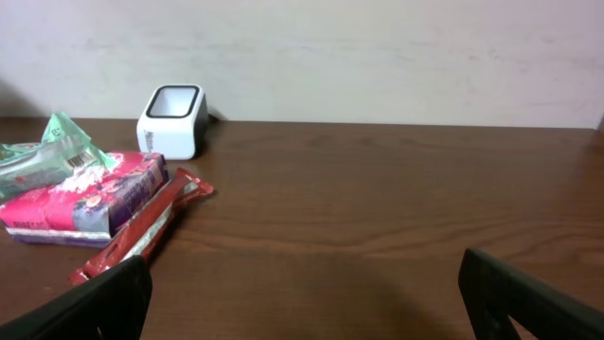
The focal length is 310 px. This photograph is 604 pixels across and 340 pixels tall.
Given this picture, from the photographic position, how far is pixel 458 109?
0.579 metres

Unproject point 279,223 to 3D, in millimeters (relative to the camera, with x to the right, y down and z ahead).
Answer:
(-26, 62, 353)

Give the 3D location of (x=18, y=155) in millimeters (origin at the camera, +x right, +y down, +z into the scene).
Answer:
(-283, -14, 301)

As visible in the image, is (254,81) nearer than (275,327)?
No

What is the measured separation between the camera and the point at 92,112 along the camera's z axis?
24.05 inches

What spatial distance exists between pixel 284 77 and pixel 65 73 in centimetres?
41.6

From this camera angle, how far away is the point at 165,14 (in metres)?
0.514

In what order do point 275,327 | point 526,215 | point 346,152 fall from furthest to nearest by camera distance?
1. point 346,152
2. point 526,215
3. point 275,327

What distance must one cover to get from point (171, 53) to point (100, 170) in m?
0.298

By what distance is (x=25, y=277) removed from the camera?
11.30 inches

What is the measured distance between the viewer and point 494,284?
0.079 m

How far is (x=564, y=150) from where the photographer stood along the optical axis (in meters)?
0.513

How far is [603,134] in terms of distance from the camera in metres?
0.567

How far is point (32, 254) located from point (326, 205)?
317 millimetres

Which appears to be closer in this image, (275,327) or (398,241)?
(275,327)

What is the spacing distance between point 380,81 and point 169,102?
1.196 feet

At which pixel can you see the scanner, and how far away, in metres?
[173,120], 0.451 metres

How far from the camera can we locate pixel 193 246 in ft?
1.056
